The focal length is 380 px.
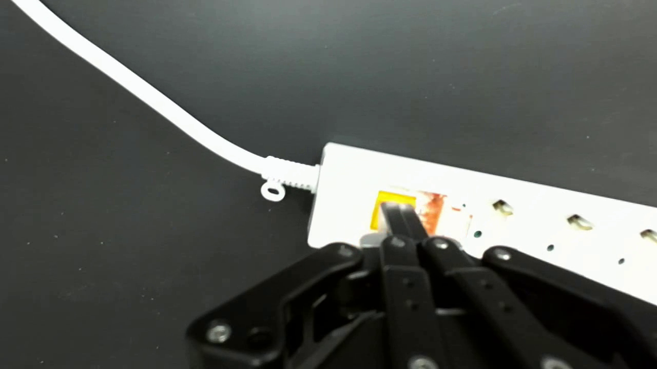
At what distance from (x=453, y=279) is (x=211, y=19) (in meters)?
0.176

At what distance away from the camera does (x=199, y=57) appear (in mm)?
202

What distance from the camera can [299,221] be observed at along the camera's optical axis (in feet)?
0.744

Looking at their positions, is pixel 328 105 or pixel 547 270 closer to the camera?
pixel 547 270

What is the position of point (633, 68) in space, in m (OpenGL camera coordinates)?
(0.167, 0.065, -0.208)

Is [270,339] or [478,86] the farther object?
[478,86]

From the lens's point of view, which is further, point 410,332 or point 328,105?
point 328,105

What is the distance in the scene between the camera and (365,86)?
0.207 metres

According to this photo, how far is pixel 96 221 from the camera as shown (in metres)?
0.225

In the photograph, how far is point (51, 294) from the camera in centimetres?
23.7

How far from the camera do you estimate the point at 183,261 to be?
0.233 m

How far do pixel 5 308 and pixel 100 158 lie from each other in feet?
0.402

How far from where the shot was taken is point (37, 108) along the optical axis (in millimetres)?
207

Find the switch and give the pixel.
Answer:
[394, 197]

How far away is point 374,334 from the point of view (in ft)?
0.289

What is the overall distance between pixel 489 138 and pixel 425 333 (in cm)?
16.6

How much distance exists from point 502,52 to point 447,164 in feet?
0.220

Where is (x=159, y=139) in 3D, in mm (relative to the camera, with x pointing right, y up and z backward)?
(-96, 27, -213)
